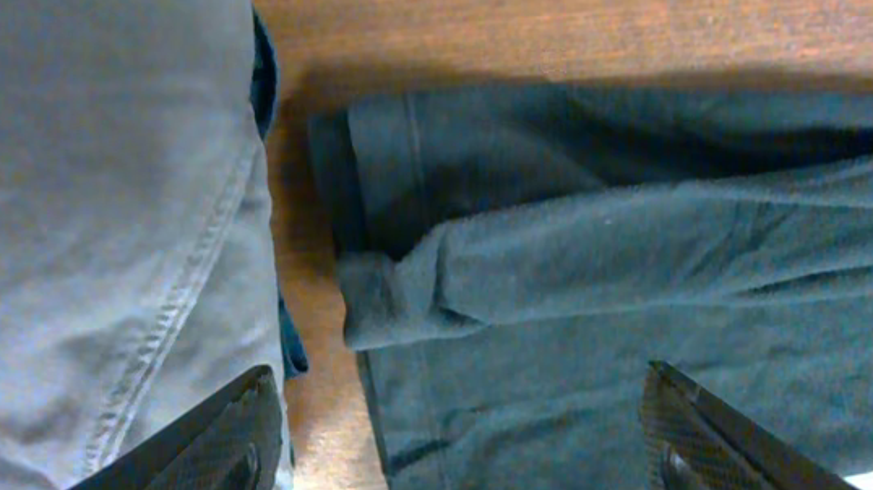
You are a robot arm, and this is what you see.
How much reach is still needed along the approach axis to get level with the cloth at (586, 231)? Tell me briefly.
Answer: About 4.1 inches.
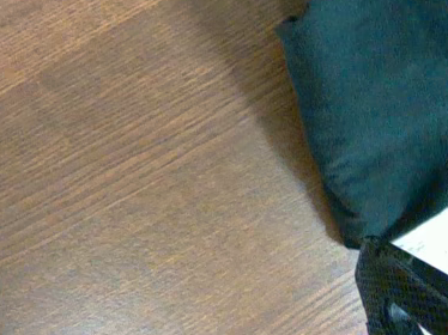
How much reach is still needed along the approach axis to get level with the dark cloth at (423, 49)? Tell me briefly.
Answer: About 6.8 inches.
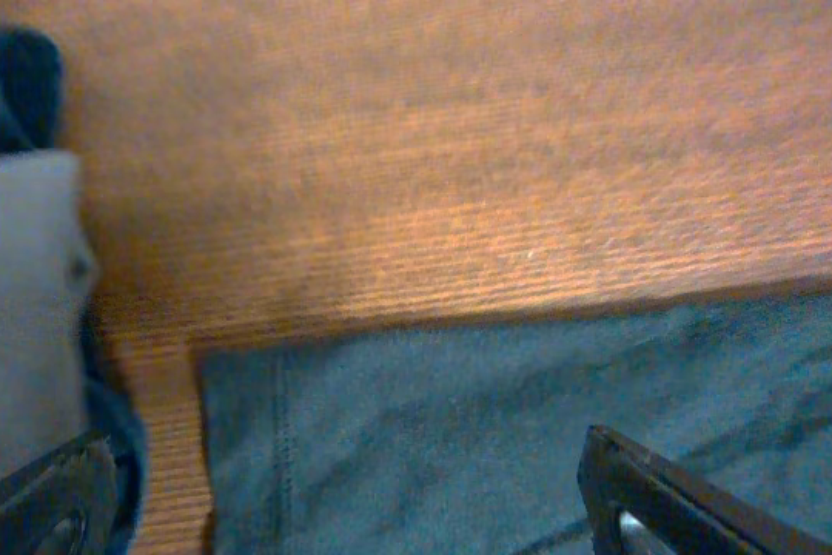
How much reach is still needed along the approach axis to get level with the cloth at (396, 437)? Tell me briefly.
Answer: About 1.7 inches.
